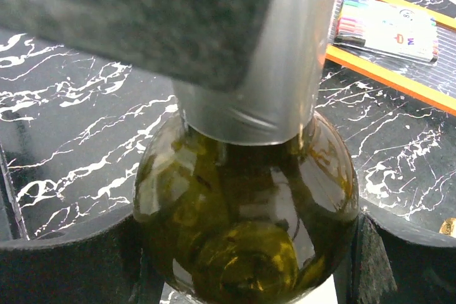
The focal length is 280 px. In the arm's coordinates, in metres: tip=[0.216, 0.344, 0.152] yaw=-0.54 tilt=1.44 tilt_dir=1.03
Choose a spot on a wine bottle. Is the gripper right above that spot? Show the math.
Wine bottle: at (246, 196)
Going straight down, the gripper lands at: (255, 249)
Error right in the image ≈ -0.001 m
Error up in the image ≈ -0.034 m, after correcting for the viewing angle (in raw pixels, the point is above the landing spot)
Image right, in the arm's axes = (cos(yaw), sin(yaw)) = (cos(-0.54), sin(-0.54)) = (0.858, -0.514)
Image up, in the arm's axes = (-sin(yaw), cos(yaw)) = (0.514, 0.858)
Move = error right * image right + error up * image up = -0.001 * (0.858, -0.514) + (-0.034) * (0.514, 0.858) = (-0.018, -0.029) m
Goal = tip + move = (0.216, 0.344) + (-0.018, -0.029) = (0.198, 0.315) m
Length of the move = sqrt((-0.018)^2 + (-0.029)^2) = 0.034 m
Lined up (within 0.02 m)? 0.034 >= 0.02, so no
